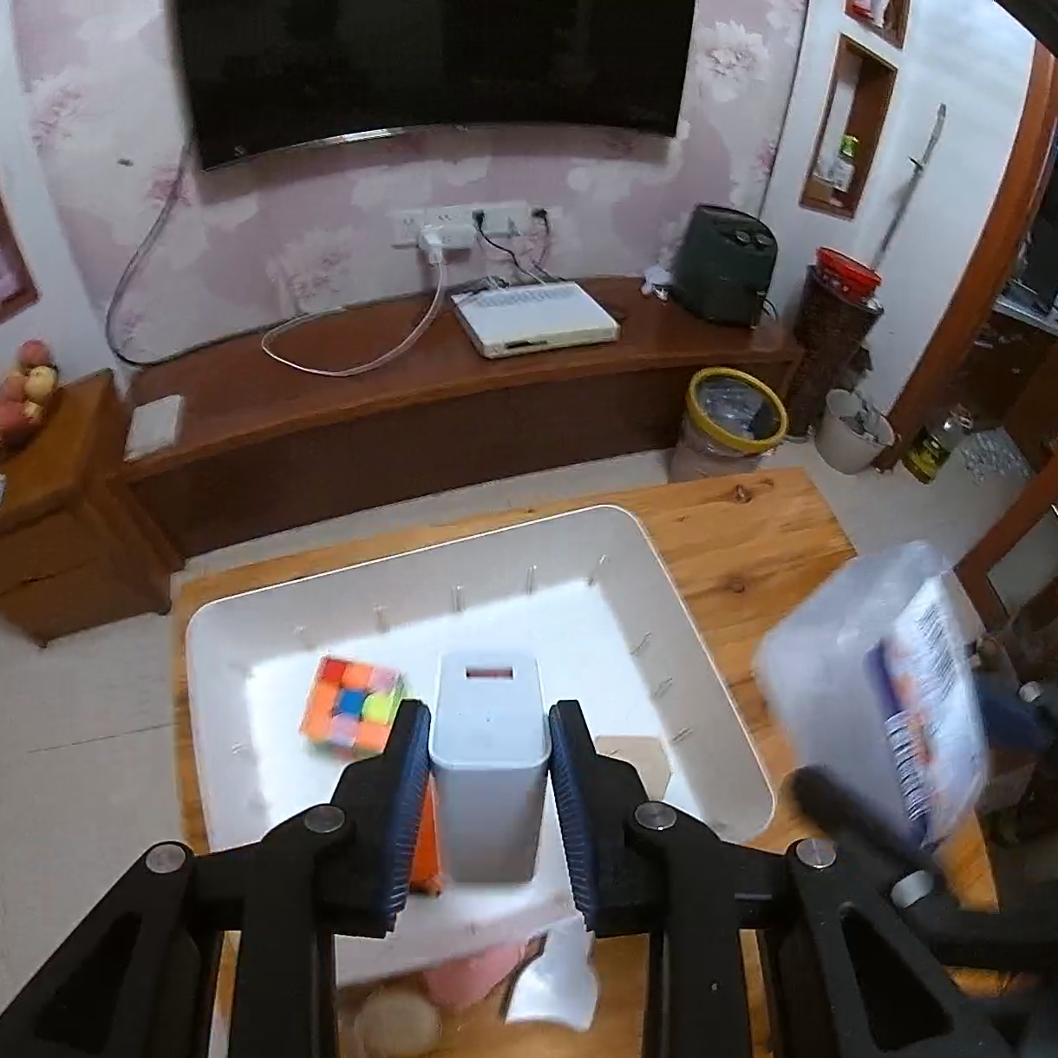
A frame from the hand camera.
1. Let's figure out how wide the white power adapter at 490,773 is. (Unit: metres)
0.024 m
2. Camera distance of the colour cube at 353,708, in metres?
0.313 m
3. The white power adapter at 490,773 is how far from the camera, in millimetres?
106 mm
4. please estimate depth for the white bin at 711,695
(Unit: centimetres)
30.9 cm
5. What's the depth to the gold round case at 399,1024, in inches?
9.4 in
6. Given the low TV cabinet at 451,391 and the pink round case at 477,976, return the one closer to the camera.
the pink round case
